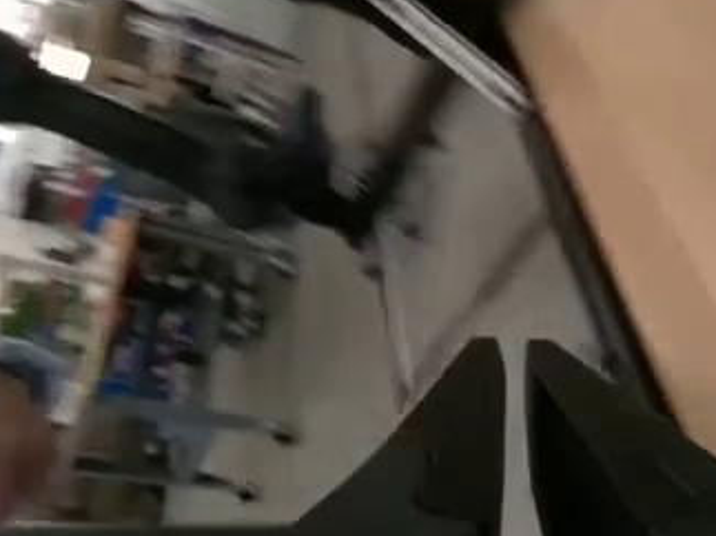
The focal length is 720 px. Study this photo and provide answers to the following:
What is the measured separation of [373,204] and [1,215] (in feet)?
12.270

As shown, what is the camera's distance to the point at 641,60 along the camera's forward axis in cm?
40.1

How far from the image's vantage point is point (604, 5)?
0.455 m

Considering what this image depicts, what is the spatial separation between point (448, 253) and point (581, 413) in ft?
8.110

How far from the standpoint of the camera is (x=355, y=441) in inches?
112.87

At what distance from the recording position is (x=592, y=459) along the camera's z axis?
72mm

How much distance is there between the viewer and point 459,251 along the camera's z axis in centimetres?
245.1

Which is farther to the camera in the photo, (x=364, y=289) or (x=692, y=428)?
(x=364, y=289)

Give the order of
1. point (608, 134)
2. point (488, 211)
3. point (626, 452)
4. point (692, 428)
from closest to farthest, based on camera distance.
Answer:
point (626, 452), point (692, 428), point (608, 134), point (488, 211)

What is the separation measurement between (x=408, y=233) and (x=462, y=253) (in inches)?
21.25

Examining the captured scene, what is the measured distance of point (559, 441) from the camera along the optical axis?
0.278 feet

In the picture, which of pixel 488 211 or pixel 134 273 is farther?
pixel 134 273

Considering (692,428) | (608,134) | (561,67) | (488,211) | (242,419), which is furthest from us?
(242,419)

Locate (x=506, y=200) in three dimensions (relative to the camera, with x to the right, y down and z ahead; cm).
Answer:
(47.2, -21.4, 222.6)

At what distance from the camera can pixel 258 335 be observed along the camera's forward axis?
424.0cm

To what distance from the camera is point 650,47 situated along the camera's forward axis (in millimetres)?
395

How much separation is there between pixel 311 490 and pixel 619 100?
2.921m

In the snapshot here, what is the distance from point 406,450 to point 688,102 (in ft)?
1.136

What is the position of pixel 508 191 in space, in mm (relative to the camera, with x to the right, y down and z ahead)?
(479, -242, 2226)

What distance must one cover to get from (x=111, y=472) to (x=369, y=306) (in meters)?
1.623

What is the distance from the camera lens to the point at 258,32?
4.560 meters

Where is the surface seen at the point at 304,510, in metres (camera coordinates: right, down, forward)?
(-0.211, 1.026, 3.144)

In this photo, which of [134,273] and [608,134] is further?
[134,273]
